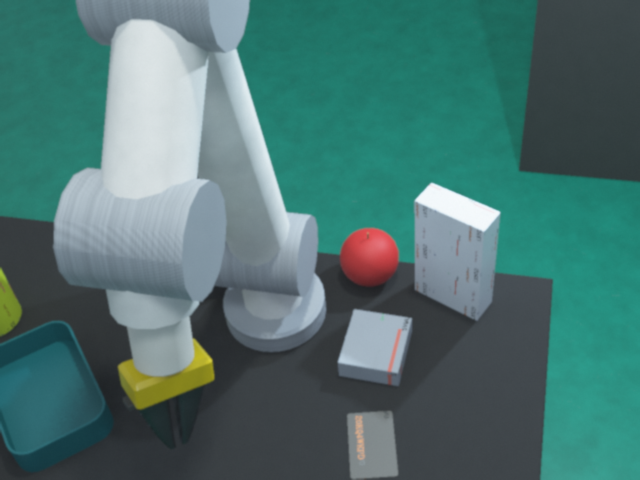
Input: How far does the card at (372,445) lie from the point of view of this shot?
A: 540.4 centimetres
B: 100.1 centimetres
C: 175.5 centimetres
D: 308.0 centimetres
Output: B: 100.1 centimetres
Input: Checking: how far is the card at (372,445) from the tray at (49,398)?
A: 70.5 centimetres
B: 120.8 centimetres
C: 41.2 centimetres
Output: C: 41.2 centimetres
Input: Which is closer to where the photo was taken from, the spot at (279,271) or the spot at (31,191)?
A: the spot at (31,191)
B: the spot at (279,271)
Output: B: the spot at (279,271)
